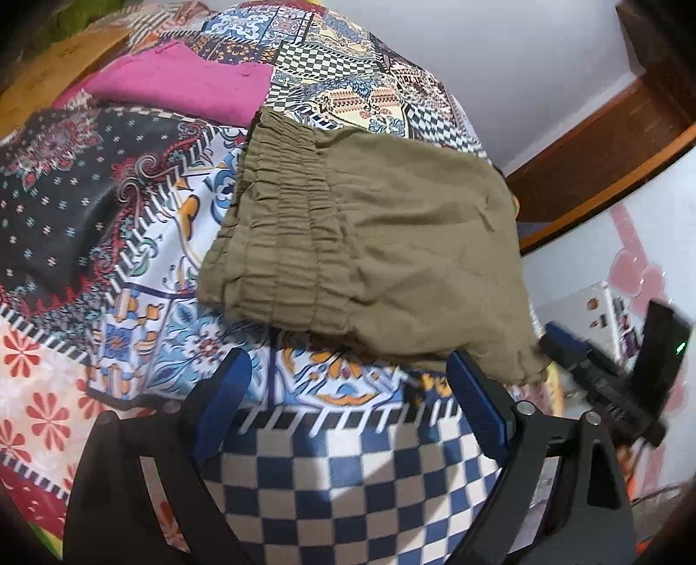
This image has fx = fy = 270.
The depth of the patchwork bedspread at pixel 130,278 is 12.5 cm.
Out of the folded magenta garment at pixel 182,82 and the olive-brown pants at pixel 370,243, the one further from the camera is the folded magenta garment.
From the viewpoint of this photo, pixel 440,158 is 26.6 cm away.
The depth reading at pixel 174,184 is 17.2 cm.
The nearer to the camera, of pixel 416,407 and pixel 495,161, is pixel 416,407.
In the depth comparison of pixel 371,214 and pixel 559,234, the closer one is pixel 371,214.
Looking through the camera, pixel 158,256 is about 13.6 cm away.
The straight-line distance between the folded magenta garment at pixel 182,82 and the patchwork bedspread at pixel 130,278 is 25.2 cm.
